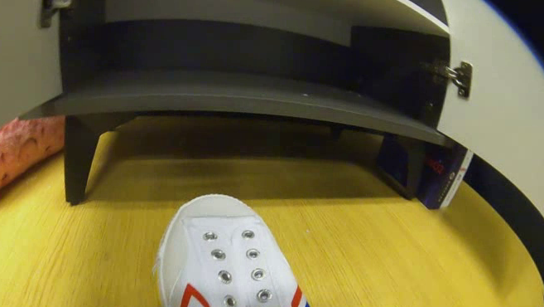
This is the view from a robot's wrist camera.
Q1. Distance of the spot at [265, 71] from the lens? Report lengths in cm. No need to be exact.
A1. around 52 centimeters

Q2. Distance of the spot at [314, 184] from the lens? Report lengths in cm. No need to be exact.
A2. around 39 centimeters

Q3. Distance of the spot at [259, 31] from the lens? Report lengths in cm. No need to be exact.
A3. around 48 centimeters

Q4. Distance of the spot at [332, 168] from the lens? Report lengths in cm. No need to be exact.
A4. around 46 centimeters

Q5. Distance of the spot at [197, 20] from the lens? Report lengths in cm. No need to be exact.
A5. around 43 centimeters

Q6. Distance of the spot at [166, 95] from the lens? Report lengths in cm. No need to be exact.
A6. around 21 centimeters

